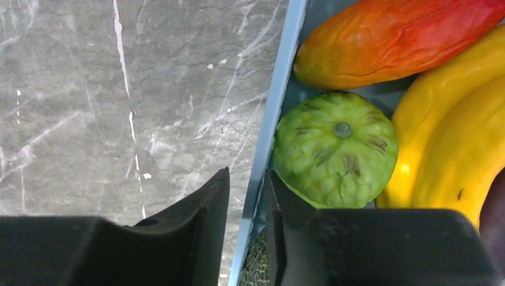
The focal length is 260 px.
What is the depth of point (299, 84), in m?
0.18
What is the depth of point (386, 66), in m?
0.13
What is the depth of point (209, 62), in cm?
19.1
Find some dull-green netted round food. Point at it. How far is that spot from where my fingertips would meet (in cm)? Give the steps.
Where the fingertips would meet: at (247, 174), depth: about 14.9 cm
Dull-green netted round food: at (335, 144), depth: about 14.1 cm
Ahead = object depth - fingertip depth = 14.1 - 14.9 = -0.8 cm
Right of the fingertips: about 4.8 cm
Down from the fingertips: about -1.7 cm
Straight-line distance = sqrt(ahead^2 + right^2 + down^2) = sqrt((-0.8)^2 + 4.8^2 + (-1.7)^2) = 5.2 cm
